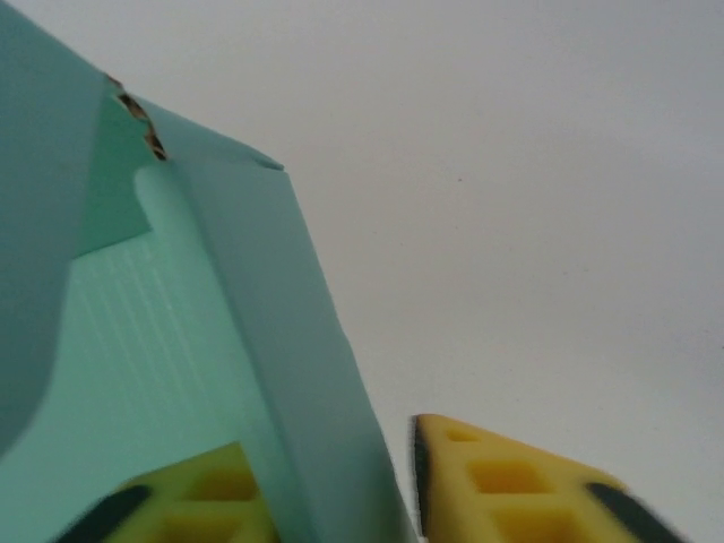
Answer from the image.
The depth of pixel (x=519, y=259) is 233 mm.
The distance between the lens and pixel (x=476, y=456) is 72 mm.
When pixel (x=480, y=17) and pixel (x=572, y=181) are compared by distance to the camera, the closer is pixel (x=572, y=181).
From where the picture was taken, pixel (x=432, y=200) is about 256 mm away.
